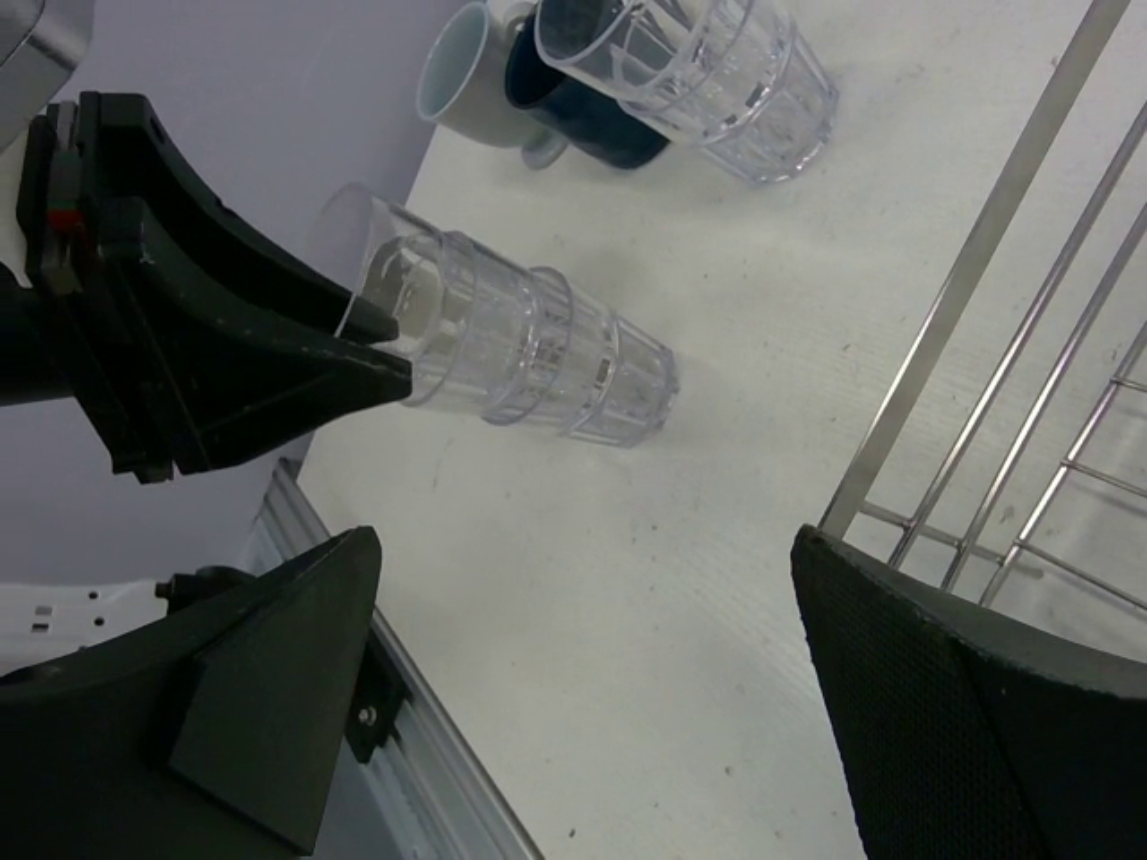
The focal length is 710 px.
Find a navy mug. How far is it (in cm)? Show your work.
Location: (586, 117)
Endpoints: (511, 48), (637, 166)
Span in the image = sqrt((637 - 511)**2 + (166 - 48)**2) = 173 px
Real span ~ 10.7 cm
Distance from the camera = focal length * real span / span in the image = 710 * 10.7 / 173 = 43.9 cm
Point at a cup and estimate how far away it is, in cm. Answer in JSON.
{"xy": [459, 97], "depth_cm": 46.6}
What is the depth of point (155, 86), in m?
0.60
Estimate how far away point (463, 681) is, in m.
0.47
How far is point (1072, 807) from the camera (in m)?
0.06
